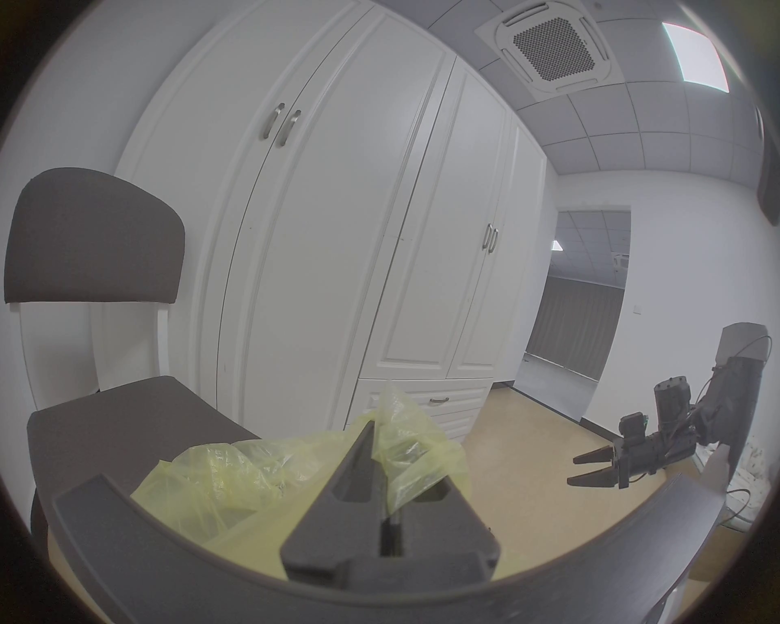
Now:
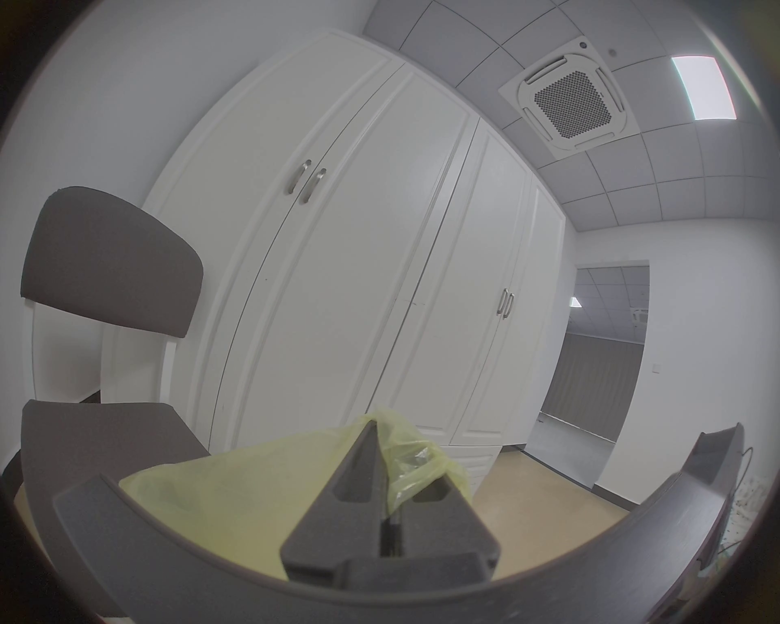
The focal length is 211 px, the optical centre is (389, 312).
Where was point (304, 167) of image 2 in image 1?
[277, 111]
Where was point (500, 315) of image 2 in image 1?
[485, 249]
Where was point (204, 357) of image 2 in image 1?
[198, 320]
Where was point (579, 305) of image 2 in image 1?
[560, 248]
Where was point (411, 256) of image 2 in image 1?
[395, 192]
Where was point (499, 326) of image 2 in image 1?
[485, 261]
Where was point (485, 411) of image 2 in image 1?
[476, 344]
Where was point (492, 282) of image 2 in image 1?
[477, 218]
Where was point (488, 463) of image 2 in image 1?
[483, 396]
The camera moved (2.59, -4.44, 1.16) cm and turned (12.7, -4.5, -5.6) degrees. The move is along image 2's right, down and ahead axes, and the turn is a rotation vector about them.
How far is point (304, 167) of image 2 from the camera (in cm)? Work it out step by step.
In image 1: (277, 111)
Lens distortion: too large to triangulate
Estimated depth ≈ 44.9 cm
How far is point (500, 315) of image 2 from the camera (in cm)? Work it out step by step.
In image 1: (485, 249)
Lens distortion: small
Corrected for the turn = (485, 249) rotated by (-12.7, 4.5, 5.6) degrees = (505, 306)
Disparity in y = 306 − 315 = -9 px, too small to triangulate
Estimated depth ≈ 76.5 cm
